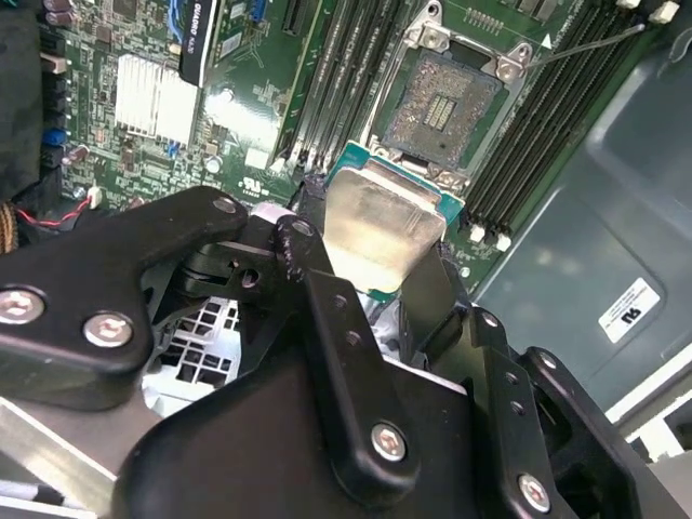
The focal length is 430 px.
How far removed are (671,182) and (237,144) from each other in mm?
234

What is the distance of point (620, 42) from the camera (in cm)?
23.0

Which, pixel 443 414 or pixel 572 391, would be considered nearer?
pixel 443 414

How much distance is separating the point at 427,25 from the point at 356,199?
139mm

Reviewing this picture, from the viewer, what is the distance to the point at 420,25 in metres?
0.23

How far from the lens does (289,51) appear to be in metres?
0.24

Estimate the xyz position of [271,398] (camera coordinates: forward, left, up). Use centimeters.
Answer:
(6.7, 1.1, -2.2)

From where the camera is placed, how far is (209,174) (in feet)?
0.92

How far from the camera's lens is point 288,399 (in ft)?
0.22

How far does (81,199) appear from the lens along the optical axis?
29.3cm

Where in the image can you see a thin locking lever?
(588, 43)

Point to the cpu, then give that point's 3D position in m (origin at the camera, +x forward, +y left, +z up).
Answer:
[378,230], at (0.146, -0.012, 0.009)

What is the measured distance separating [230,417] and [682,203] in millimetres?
215

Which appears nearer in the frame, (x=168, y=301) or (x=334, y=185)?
(x=168, y=301)

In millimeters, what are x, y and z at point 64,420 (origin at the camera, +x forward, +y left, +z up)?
(57, 37, -22)

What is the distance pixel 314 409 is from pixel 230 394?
0.045 ft

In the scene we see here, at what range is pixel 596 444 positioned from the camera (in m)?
0.09

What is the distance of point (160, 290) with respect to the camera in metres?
0.09

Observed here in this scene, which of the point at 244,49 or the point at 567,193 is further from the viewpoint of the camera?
the point at 567,193
